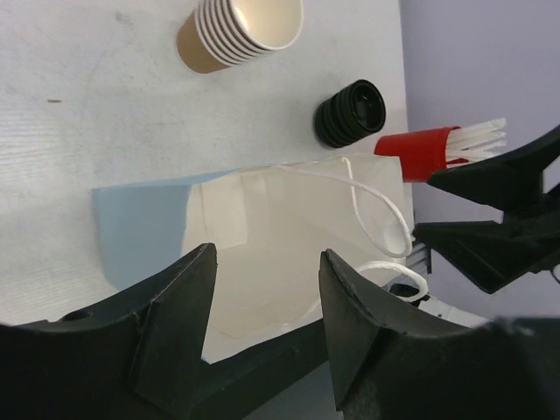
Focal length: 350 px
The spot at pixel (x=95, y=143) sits 0.40 m from the camera.
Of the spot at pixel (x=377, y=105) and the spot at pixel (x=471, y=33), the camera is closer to the spot at pixel (x=377, y=105).
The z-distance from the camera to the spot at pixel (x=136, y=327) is 0.07 m.
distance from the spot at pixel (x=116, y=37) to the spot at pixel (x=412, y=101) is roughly 0.70 m
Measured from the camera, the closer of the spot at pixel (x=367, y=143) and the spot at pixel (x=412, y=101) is the spot at pixel (x=367, y=143).
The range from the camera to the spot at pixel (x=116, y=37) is 0.40 m.
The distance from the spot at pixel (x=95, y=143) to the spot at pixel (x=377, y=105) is 0.44 m.
